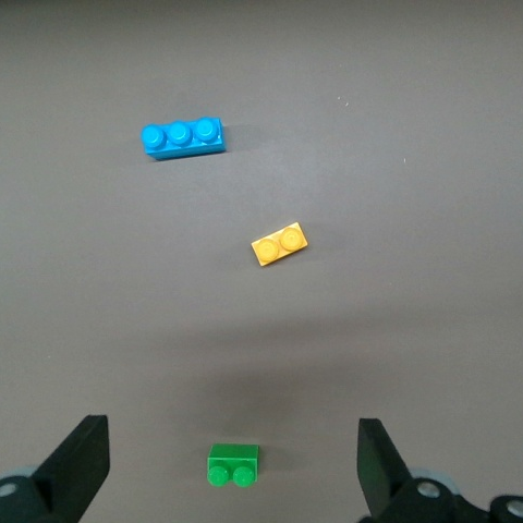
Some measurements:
- Is the blue brick at x=197, y=136 more than 70 mm in width?
A: Yes B: No
- B
- in this photo, which way does the blue brick at x=197, y=136 have to slide to end up at the small yellow-orange plastic block at x=287, y=240: right or left?
A: right B: left
- A
- Is the green brick at x=231, y=460 narrower than a width of 30 mm?
A: No B: Yes
- A
- What displacement of the green brick at x=231, y=460, in camera-frame left/right, up/down and forward/back, would make it coincide with the blue brick at x=197, y=136?
A: left by 37 mm, up by 397 mm and back by 34 mm B: right by 37 mm, down by 397 mm and back by 34 mm C: left by 37 mm, down by 397 mm and back by 34 mm D: right by 37 mm, up by 397 mm and back by 34 mm
- A
- Down or up in the picture: which way must the small yellow-orange plastic block at x=287, y=240 go to end up at the blue brick at x=197, y=136?
A: up B: down
- A
